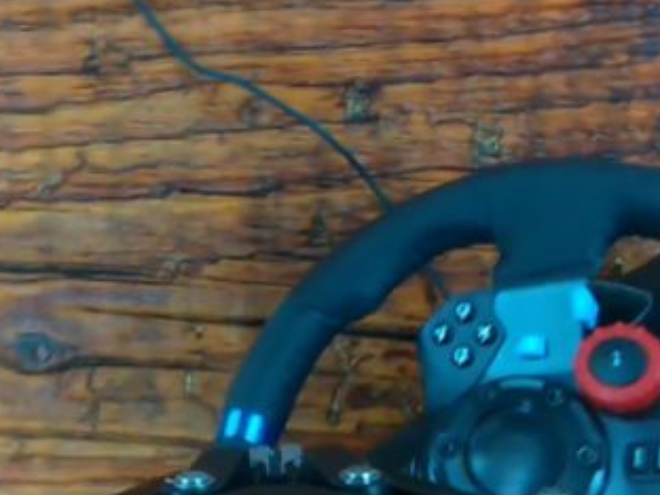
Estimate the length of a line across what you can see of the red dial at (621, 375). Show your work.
Real span ~ 3.5 cm
Endpoints: (621, 324), (621, 413)
Apparent span = 413 - 324 = 89 px
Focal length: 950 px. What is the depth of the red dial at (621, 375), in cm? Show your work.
Depth = focal length * real span / apparent span = 950 * 3.5 / 89 = 37.4 cm
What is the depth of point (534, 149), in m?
0.542
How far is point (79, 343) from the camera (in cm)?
55.8
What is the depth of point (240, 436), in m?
0.437
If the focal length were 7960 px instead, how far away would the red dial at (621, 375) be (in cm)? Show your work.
Depth = focal length * real span / apparent span = 7960 * 3.5 / 89 = 313.0 cm
